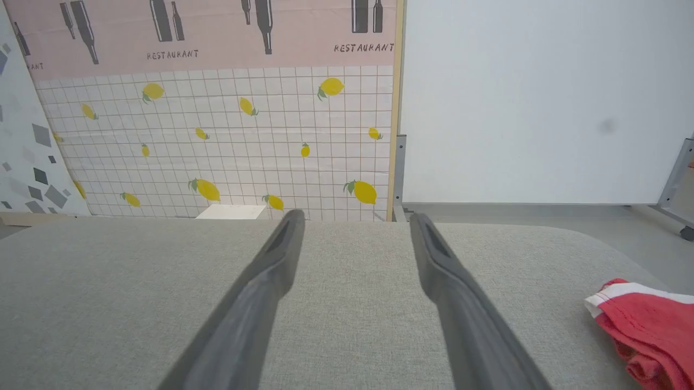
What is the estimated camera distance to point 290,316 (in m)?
0.27

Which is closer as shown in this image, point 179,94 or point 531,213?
point 179,94

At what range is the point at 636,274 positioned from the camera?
0.33 m

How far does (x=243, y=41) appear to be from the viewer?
803 millimetres

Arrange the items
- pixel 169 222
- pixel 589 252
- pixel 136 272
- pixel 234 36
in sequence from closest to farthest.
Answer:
pixel 136 272
pixel 589 252
pixel 169 222
pixel 234 36

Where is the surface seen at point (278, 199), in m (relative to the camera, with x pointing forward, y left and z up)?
(1.014, 0.252, -0.019)

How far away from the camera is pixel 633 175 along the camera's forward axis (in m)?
1.03

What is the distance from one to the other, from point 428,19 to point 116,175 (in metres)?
1.30

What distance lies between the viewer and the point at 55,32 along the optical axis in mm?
825

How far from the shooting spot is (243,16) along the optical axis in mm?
775

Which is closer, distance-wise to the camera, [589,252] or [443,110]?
[589,252]

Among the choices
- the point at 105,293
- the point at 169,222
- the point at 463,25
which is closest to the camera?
the point at 105,293

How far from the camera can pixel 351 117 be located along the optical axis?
866 millimetres

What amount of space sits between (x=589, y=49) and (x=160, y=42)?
141.7 cm

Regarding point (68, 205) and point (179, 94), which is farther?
point (68, 205)

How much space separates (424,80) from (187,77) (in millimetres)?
804

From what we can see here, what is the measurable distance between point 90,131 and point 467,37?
4.579 feet

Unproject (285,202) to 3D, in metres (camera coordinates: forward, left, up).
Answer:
(1.016, 0.228, -0.031)

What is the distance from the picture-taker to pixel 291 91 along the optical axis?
33.52 inches

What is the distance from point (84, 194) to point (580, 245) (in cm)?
161.6

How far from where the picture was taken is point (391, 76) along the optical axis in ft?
2.65

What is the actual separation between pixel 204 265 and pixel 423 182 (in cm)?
93.5

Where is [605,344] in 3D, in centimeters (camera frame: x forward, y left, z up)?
(23.5, -24.1, -14.0)
